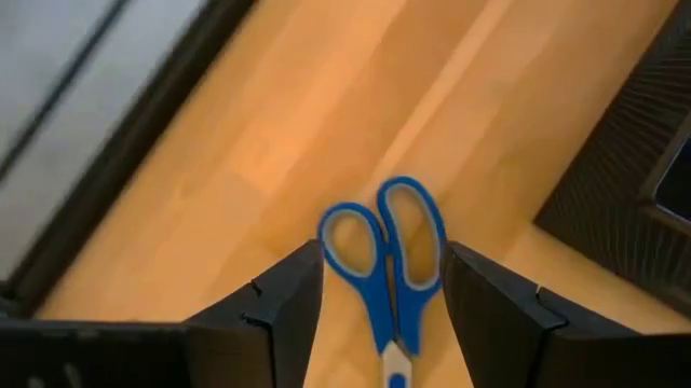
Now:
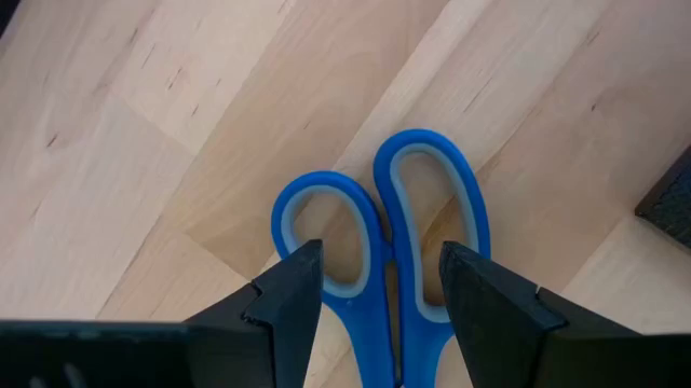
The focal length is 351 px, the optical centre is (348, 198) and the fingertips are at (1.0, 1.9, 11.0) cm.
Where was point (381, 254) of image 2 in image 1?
[382, 250]
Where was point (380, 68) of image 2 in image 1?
[379, 144]
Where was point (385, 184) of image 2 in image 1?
[384, 208]
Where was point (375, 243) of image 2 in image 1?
[379, 244]
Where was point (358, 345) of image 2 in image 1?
[371, 308]
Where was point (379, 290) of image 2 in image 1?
[382, 272]
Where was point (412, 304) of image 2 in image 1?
[403, 281]
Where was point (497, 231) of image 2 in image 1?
[451, 237]
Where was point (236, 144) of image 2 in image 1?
[295, 190]
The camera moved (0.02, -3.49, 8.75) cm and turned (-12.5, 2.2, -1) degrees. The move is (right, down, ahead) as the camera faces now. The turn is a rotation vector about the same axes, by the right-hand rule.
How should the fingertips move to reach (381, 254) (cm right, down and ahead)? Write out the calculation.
Same point in image 1: (382, 250)
Lens distortion: small
With the camera's turn undone = (382, 250) rotated by (12.5, -2.2, 1) degrees = (368, 173)
Shift in y = 173 − 254 = -81 px
Pixels from centre = 173 − 198 = -25 px
Depth = (focal length × move down − pixels from centre × move ahead) ÷ shift = (351 × (-3.49) − (-25) × 8.75) ÷ (-81) = (-1224.99 − (-218.75)) ÷ (-81) = -1006.24 ÷ (-81) = 12.4 cm
Right of the camera = (x − centre x) × depth ÷ focal length = (381 − 348) × 12.4 ÷ 351 = 1.2 cm
Down from the camera = (y − centre y) × depth ÷ focal length = (254 − 198) × 12.4 ÷ 351 = 2.0 cm
From the fingertips = (right, down, depth) − fingertips = (1.2, 2.0, 12.4) − (1.0, 1.9, 11.0) = (0.2, 0.1, 1.4) cm
If I closed now, would that point be between the fingertips? maybe
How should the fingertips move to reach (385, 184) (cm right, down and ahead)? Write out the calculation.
Same point in image 1: (384, 208)
Lens distortion: small
With the camera's turn undone = (384, 208) rotated by (12.5, -2.2, 1) degrees = (371, 131)
Shift in y = 131 − 184 = -53 px
Pixels from centre = 131 − 198 = -67 px
Depth = (focal length × move down − pixels from centre × move ahead) ÷ shift = (351 × (-3.49) − (-67) × 8.75) ÷ (-53) = (-1224.99 − (-586.25)) ÷ (-53) = -638.74 ÷ (-53) = 12.1 cm
Right of the camera = (x − centre x) × depth ÷ focal length = (385 − 348) × 12.1 ÷ 351 = 1.3 cm
Down from the camera = (y − centre y) × depth ÷ focal length = (184 − 198) × 12.1 ÷ 351 = -0.5 cm
From the fingertips = (right, down, depth) − fingertips = (1.3, -0.5, 12.1) − (1.0, 1.9, 11.0) = (0.3, -2.4, 1.1) cm
If I closed now, would that point be between the fingertips? no
